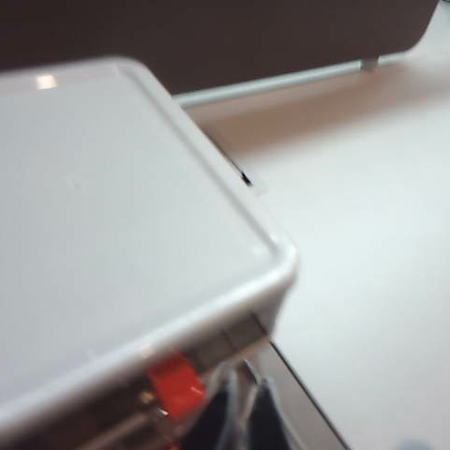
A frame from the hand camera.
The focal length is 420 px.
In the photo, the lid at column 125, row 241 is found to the left of the gripper.
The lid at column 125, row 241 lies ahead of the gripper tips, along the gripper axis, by 3.0 inches.
